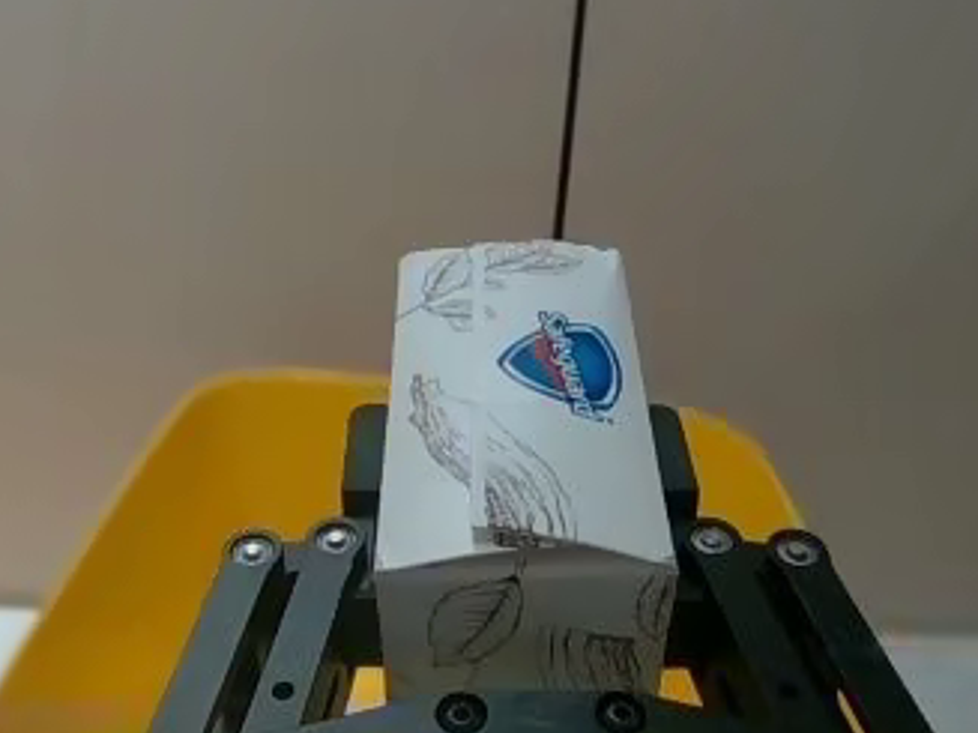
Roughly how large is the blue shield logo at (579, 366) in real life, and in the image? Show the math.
Physical span ≈ 1.4 cm
Endpoints: (525, 337), (619, 389)
Span in the image = sqrt((619 - 525)^2 + (389 - 337)^2) = 107 px
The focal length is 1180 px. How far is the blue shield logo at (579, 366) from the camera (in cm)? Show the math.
Depth = focal length * physical span / span in the image = 1180 * 1.4 / 107 = 15.4 cm
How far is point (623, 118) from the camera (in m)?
0.443
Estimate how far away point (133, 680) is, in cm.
33.9
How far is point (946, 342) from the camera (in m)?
0.475
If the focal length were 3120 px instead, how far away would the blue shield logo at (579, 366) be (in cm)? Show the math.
Depth = focal length * physical span / span in the image = 3120 * 1.4 / 107 = 40.8 cm
